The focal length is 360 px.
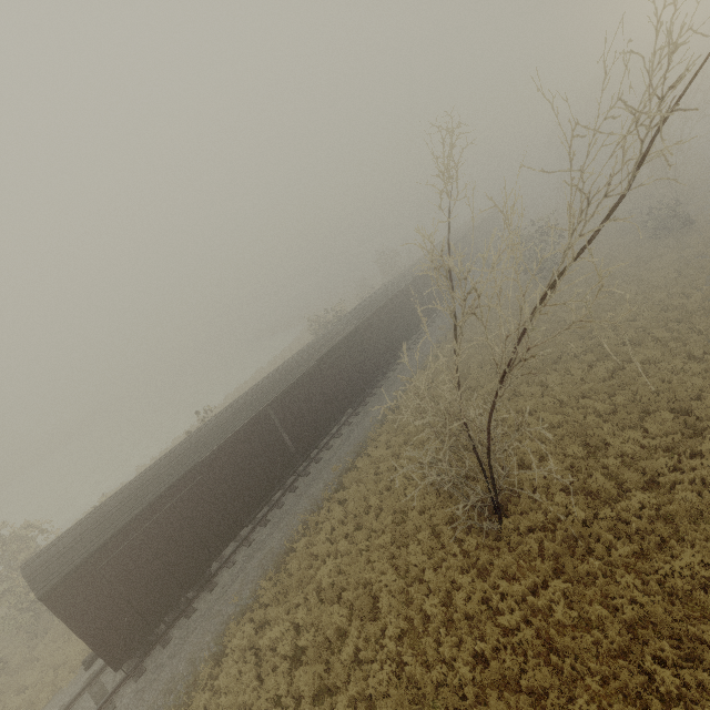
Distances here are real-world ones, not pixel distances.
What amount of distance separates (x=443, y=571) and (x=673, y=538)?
6406 mm

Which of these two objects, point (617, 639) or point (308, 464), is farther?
point (308, 464)

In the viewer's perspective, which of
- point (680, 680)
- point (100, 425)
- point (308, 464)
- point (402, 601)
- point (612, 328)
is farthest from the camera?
point (100, 425)

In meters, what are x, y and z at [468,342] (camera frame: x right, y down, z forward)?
(8.05, -0.90, 25.12)

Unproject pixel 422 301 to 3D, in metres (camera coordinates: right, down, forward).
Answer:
(5.47, -4.39, 28.95)

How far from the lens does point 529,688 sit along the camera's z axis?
813 cm

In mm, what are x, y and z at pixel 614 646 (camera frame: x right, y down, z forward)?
(5872, 6601, 8047)

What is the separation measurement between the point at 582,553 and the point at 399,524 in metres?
6.22

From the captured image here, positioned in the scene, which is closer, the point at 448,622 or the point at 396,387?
the point at 448,622

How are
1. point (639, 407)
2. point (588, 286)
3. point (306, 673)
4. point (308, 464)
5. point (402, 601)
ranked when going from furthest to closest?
point (588, 286) > point (308, 464) > point (639, 407) > point (402, 601) > point (306, 673)

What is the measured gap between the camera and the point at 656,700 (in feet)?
22.5

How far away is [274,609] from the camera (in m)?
12.5

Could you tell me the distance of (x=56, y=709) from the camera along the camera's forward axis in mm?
12344

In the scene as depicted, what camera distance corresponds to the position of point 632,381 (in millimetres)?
14969

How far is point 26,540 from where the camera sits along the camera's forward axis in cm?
1728

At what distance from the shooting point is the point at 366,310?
79.9 ft

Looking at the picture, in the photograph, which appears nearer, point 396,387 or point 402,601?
point 402,601

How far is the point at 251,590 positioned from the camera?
13711 mm
